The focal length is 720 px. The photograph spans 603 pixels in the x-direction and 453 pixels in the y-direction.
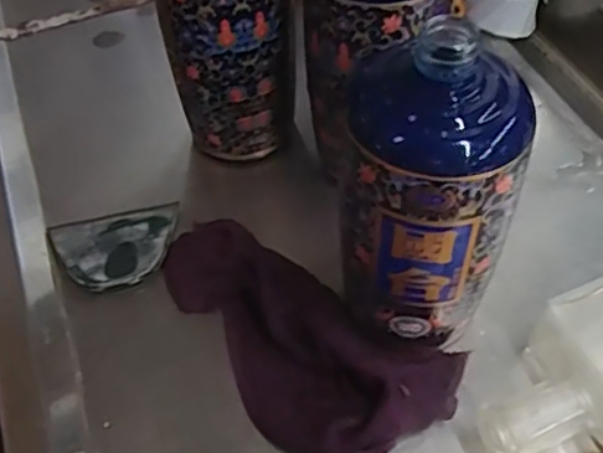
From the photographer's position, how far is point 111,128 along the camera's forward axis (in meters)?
0.58

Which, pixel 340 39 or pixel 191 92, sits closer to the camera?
pixel 340 39

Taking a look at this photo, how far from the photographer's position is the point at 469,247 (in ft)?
1.05

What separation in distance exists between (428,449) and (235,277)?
14.2 centimetres

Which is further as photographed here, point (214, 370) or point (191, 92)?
point (191, 92)

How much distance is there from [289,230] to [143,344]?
142 mm

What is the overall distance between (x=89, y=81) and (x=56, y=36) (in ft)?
0.18

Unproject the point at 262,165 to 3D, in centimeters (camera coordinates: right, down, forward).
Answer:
(-2.8, -4.3, 50.8)

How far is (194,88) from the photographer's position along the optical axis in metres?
0.45

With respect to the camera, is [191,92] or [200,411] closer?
[200,411]

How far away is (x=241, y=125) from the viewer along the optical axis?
46.7 centimetres

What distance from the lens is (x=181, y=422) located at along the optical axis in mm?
388

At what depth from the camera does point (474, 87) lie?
0.29m

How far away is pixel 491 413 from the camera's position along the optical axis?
0.35 m

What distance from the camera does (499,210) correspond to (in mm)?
309

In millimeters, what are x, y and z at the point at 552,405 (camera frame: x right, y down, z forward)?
(120, 85, 350)

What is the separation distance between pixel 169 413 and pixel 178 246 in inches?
4.25

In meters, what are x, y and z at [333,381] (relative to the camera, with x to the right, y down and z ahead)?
(0.016, 0.082, 0.387)

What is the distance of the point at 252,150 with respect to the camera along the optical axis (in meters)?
0.49

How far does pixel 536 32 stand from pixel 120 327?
39.6 cm

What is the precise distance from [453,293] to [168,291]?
179 millimetres
